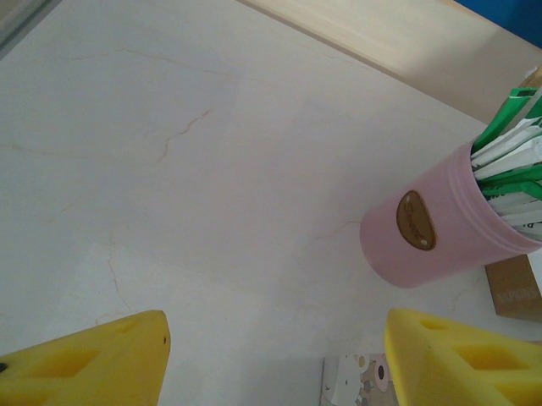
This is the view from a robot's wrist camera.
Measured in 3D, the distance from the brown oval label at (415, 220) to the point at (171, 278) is 22.7cm.
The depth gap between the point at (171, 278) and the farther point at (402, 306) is 6.7cm.
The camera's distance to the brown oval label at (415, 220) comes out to 30.4cm.
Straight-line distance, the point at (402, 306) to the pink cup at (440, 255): 9.5cm.
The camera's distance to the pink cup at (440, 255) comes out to 29.6cm.
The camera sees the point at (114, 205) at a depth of 30.6cm.
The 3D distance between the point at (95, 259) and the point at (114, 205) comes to 5.3cm.
